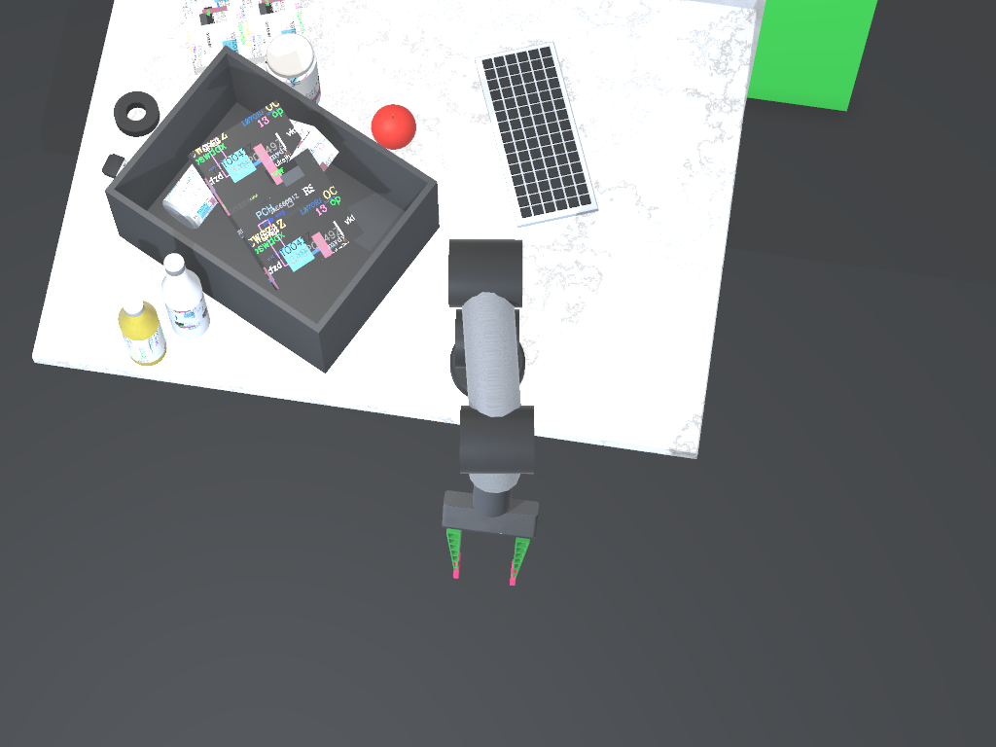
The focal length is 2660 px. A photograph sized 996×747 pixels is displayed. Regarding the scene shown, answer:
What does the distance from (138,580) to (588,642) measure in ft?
2.73

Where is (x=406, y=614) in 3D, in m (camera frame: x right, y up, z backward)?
(-0.168, -0.439, -4.863)

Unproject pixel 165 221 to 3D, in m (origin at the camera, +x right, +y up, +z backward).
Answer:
(-0.519, 0.238, -4.165)

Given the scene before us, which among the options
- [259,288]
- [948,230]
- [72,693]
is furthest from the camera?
[948,230]

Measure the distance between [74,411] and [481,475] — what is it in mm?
1750

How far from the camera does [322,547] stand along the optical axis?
4.91 meters

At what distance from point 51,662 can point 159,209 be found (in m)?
1.06

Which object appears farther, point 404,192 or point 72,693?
point 72,693

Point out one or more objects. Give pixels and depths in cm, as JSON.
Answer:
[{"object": "bottle", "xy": [142, 332], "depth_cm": 396.2}, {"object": "book", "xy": [275, 195], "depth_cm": 397.7}]

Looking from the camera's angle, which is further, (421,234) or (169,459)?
(169,459)

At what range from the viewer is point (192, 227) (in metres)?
4.02

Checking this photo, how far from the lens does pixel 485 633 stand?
485.1 cm

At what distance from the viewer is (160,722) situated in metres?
4.79

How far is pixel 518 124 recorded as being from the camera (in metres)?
4.21

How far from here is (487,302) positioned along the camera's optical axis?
3400 mm

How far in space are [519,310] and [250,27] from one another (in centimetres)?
64.4

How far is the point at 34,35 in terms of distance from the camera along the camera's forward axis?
5.28m

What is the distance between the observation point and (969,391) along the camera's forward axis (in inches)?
197.57
